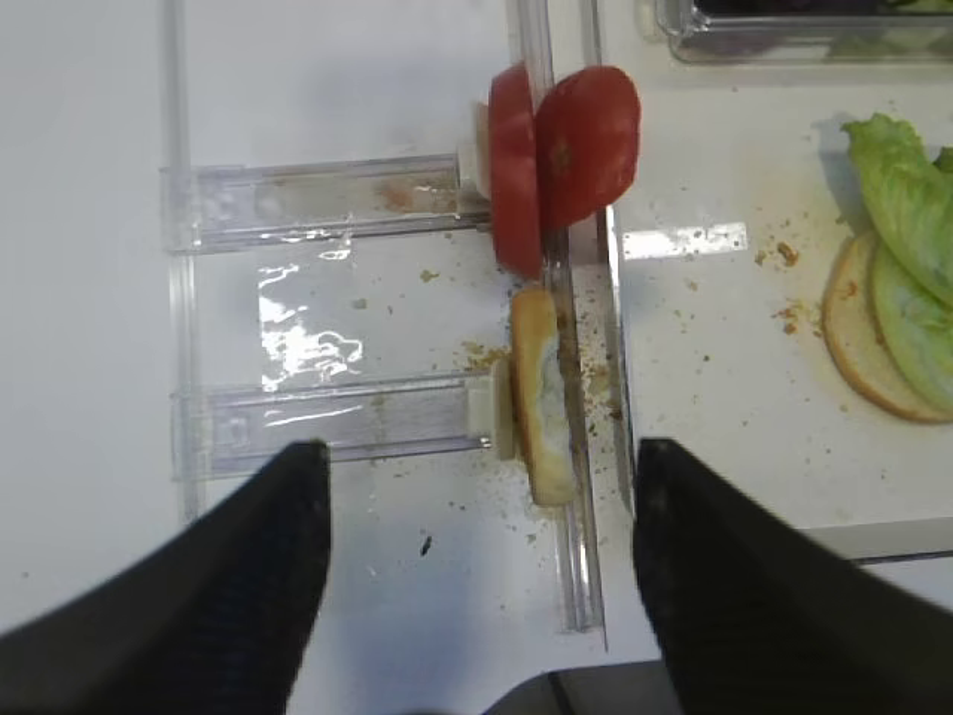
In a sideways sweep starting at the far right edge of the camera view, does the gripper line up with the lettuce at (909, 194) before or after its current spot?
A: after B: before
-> B
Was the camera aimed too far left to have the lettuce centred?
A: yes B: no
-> A
